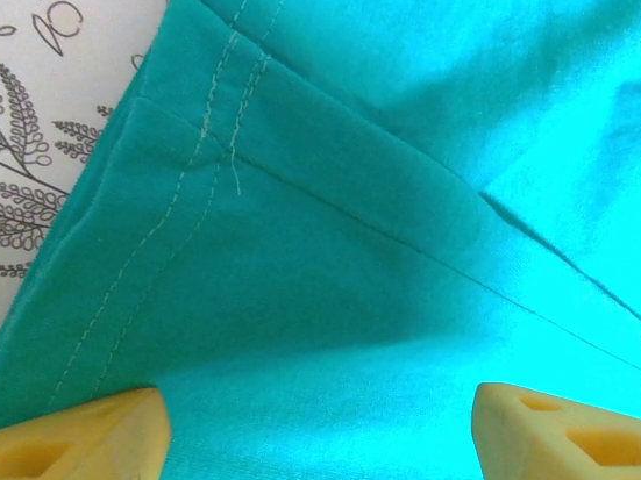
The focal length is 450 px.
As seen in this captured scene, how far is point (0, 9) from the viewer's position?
76 millimetres

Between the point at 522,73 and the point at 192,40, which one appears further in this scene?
the point at 522,73

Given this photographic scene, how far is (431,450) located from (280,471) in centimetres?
4.5

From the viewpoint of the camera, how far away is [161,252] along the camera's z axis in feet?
0.295

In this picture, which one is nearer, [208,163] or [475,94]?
[208,163]

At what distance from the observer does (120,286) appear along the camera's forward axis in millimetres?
87

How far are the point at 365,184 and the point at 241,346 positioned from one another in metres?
0.047

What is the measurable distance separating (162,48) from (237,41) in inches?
0.60

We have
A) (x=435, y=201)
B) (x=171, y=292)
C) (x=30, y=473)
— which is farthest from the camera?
(x=435, y=201)

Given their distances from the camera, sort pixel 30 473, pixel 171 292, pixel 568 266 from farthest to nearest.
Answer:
pixel 568 266, pixel 171 292, pixel 30 473

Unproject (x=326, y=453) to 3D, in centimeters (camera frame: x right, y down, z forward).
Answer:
(0.1, 5.3, 11.1)

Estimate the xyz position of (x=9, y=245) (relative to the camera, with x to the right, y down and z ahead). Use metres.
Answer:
(-0.056, 0.001, 0.080)

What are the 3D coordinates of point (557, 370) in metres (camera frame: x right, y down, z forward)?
(0.076, 0.042, 0.147)

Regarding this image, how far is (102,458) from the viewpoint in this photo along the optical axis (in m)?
0.068

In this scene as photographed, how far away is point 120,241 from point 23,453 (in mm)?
38

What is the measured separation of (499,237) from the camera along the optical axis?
127 millimetres

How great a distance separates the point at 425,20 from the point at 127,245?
0.086 m

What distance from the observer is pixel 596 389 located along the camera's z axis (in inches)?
6.18

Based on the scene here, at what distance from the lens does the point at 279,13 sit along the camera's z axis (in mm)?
95

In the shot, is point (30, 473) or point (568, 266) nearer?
point (30, 473)

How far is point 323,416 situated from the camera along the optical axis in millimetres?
109

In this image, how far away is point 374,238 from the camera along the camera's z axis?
0.364ft
